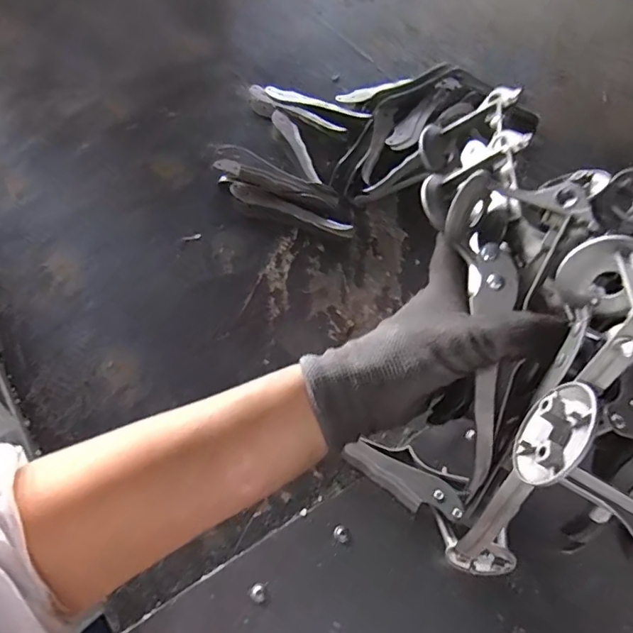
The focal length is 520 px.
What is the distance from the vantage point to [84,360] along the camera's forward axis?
0.45 metres

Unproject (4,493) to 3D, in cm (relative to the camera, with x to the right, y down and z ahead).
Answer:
(-14.3, 8.1, 23.6)

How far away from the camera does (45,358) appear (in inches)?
17.85

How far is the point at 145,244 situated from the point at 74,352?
0.424 ft

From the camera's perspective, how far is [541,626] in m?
0.35

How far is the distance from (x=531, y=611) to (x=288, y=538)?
0.572 ft

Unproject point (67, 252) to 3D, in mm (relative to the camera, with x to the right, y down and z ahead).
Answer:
(-251, -65, 519)

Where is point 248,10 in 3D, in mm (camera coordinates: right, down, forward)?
(-98, -442, 745)

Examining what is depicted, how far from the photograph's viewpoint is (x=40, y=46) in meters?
0.69

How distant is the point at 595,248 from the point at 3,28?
0.82m

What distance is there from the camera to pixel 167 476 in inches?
10.07

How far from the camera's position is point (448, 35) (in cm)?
71.7

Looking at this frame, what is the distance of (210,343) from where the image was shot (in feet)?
1.53

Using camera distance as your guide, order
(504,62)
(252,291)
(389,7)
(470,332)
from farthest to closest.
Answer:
(389,7)
(504,62)
(252,291)
(470,332)

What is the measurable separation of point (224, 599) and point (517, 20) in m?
0.79

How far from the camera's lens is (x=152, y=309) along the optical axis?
479 mm

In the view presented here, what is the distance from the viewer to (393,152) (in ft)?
1.91

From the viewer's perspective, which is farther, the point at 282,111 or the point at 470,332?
the point at 282,111

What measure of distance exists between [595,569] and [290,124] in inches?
20.26

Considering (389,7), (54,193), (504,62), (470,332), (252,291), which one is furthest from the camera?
(389,7)

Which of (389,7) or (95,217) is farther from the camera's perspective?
(389,7)

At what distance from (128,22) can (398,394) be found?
2.314ft
